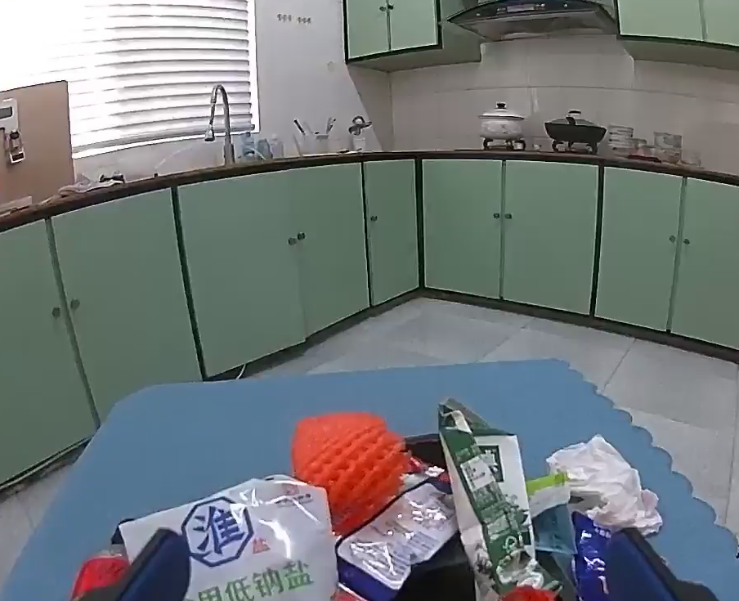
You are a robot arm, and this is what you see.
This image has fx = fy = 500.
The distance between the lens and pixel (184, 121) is 209.6cm.
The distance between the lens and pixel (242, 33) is 224.2cm.
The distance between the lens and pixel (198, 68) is 209.5cm.
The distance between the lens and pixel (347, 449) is 28.7cm.
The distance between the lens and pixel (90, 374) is 138.8cm.
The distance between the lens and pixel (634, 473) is 31.6cm.
